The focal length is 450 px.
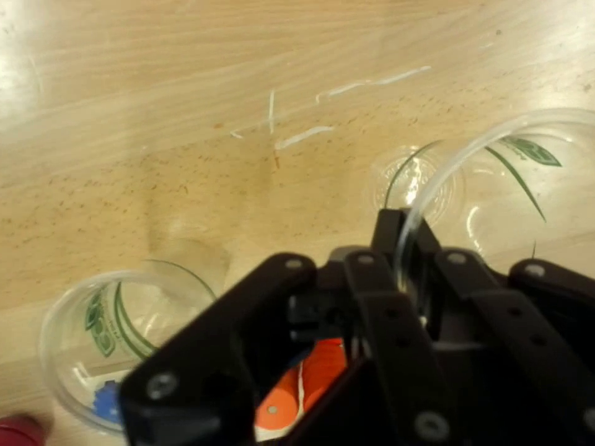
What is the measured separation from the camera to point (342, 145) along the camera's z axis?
12.12 inches

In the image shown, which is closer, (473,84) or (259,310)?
(259,310)

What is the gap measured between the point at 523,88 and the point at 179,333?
28.8cm

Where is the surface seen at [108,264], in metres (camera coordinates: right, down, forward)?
(-0.136, 0.030, 0.336)

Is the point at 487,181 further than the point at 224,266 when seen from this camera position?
No

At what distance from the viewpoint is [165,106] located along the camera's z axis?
302 millimetres

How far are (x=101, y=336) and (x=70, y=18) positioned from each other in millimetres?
195

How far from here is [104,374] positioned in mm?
262

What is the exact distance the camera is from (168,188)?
0.319 metres

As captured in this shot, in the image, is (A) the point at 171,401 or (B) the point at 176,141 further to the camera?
(B) the point at 176,141

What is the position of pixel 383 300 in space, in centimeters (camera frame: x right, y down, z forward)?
(1.9, 1.7, 10.0)

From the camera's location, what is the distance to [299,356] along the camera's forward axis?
0.395ft

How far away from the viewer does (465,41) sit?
0.288m

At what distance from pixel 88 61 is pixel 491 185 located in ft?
0.899

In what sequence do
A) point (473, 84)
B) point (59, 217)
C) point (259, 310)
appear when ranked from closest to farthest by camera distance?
point (259, 310) → point (473, 84) → point (59, 217)

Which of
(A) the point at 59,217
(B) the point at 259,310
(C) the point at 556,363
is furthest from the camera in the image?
(A) the point at 59,217

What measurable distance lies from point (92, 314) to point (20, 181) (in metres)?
0.121

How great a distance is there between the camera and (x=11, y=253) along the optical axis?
33.5 cm

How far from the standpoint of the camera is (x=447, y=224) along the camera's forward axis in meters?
0.310

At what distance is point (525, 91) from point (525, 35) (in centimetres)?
3.5

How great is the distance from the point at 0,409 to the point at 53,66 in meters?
0.271

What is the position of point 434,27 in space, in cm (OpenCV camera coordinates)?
(8.7, -12.4, 28.6)

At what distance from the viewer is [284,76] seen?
295 mm
